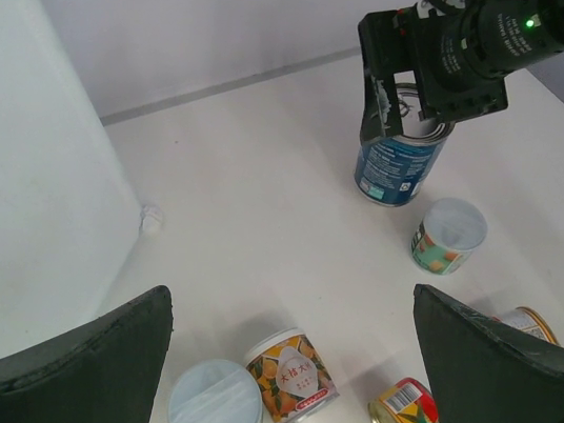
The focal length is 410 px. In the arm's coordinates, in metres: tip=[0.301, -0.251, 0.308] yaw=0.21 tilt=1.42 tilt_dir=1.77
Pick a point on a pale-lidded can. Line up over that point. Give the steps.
Pale-lidded can: pixel (213, 408)
Going straight down, the gripper lands at: (277, 410)
Gap right in the image ≈ -0.052 m
Gap up in the image ≈ -0.004 m
Image right, in the arm's axes = (cos(yaw), sin(yaw)) = (cos(0.21), sin(0.21)) = (0.978, 0.208)
Image up, in the arm's axes = (-sin(yaw), cos(yaw)) = (-0.208, 0.978)
Move = gap right × image right + gap up × image up = -0.052 × (0.978, 0.208) + (-0.004) × (-0.208, 0.978) = (-0.050, -0.015) m
New position = tip + move = (0.301, -0.251) + (-0.050, -0.015) = (0.251, -0.266) m
Distance to move = √((-0.050)² + (-0.015)²) = 0.052 m
Lined up before moving (within 0.02 m)? 0.052 ≥ 0.02, so no
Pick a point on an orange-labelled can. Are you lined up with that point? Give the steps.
Orange-labelled can: pixel (293, 377)
Going straight down, the gripper lands at: (277, 410)
Gap right in the image ≈ 0.012 m
Gap up in the image ≈ 0.026 m
Image right, in the arm's axes = (cos(yaw), sin(yaw)) = (cos(0.21), sin(0.21)) = (0.978, 0.208)
Image up, in the arm's axes = (-sin(yaw), cos(yaw)) = (-0.208, 0.978)
Move = gap right × image right + gap up × image up = 0.012 × (0.978, 0.208) + 0.026 × (-0.208, 0.978) = (0.006, 0.028) m
New position = tip + move = (0.301, -0.251) + (0.006, 0.028) = (0.307, -0.223) m
Distance to move = √(0.006² + 0.028²) = 0.029 m
Lined up (within 0.02 m)? 0.029 ≥ 0.02, so no
